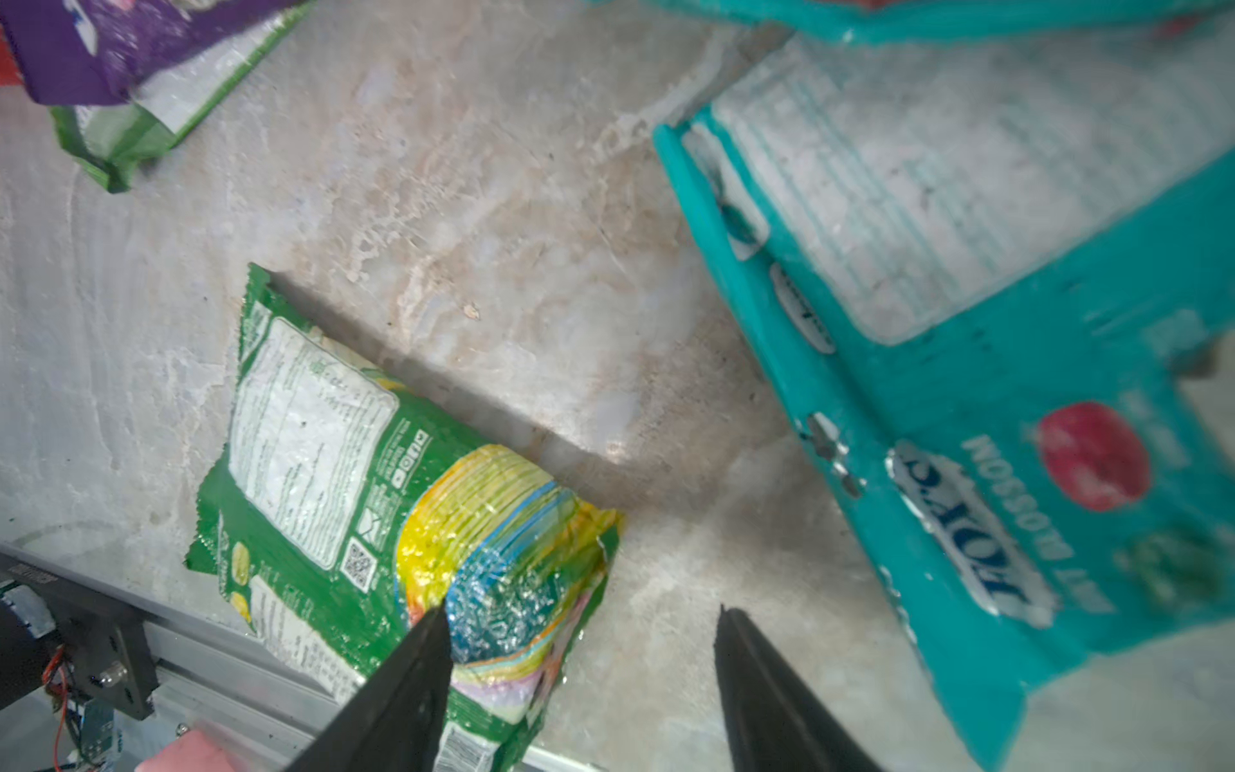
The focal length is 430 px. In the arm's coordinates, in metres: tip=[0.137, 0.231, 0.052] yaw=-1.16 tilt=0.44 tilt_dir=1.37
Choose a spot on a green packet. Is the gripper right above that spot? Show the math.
Green packet: at (370, 516)
Going straight down, the gripper lands at: (608, 575)
Error right in the image ≈ -0.072 m
Error up in the image ≈ 0.006 m
Image right, in the arm's axes = (cos(yaw), sin(yaw)) = (cos(-1.16), sin(-1.16)) = (0.399, -0.917)
Image up, in the arm's axes = (-sin(yaw), cos(yaw)) = (0.917, 0.399)
Move = error right × image right + error up × image up = -0.072 × (0.399, -0.917) + 0.006 × (0.917, 0.399) = (-0.023, 0.068) m
Goal = tip + move = (0.137, 0.231) + (-0.023, 0.068) = (0.114, 0.299) m
Distance to move = √((-0.023)² + 0.068²) = 0.072 m
Lined up (within 0.02 m)? 0.072 ≥ 0.02, so no
